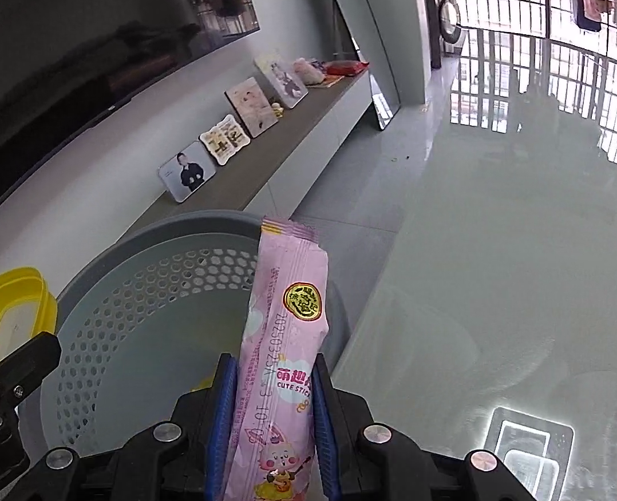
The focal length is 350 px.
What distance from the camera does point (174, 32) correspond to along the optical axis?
817 millimetres

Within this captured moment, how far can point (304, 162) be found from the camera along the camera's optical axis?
1179 millimetres

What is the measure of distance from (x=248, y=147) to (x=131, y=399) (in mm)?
963

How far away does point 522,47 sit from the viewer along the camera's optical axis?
57.4 cm

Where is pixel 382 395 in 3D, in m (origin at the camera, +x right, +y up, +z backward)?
(0.035, -0.065, -0.149)

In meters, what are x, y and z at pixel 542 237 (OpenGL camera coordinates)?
(0.159, 0.013, -0.201)

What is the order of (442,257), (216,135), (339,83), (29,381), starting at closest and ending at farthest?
(29,381) → (442,257) → (216,135) → (339,83)

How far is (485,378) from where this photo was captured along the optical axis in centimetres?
14.5

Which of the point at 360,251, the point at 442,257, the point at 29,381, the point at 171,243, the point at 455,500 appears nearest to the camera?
the point at 455,500

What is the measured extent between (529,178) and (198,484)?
0.301m

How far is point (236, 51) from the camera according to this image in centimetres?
117.4

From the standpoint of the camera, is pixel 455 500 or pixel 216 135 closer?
pixel 455 500

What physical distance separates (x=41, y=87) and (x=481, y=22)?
384.5 centimetres

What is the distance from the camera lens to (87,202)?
78.1cm

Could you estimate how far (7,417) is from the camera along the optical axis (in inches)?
2.88

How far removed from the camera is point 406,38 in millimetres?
1860

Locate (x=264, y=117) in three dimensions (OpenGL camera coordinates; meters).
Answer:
(-0.150, 0.485, -1.205)

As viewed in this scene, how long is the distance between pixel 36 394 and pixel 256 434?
0.813 ft

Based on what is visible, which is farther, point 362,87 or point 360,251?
point 362,87

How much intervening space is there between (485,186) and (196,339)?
337 millimetres

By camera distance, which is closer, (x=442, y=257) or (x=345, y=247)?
(x=442, y=257)

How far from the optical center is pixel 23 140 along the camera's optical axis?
0.524 m

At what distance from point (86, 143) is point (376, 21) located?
1850 millimetres
